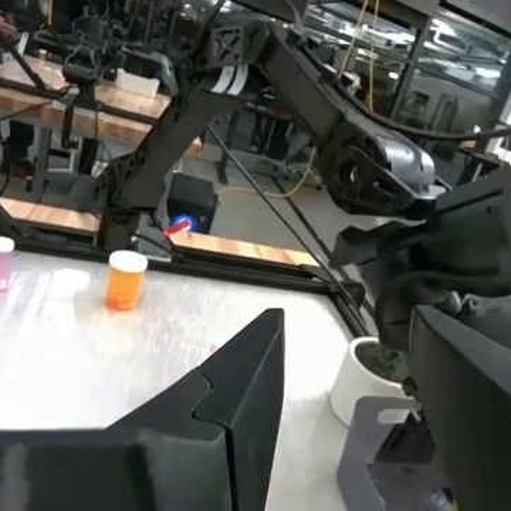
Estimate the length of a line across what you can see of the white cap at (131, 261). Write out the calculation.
Actual span ~ 4.4 cm
Edges: (110, 261), (146, 261)
Apparent span = 146 - 110 = 36 px
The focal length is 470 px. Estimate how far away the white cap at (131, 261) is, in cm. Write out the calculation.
Depth = focal length * actual span / apparent span = 470 * 4.4 / 36 = 57.4 cm
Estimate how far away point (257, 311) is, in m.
0.693
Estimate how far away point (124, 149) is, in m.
1.684
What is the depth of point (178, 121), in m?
0.532
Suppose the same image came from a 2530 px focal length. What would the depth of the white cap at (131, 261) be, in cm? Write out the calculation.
Depth = focal length * actual span / apparent span = 2530 * 4.4 / 36 = 309.2 cm
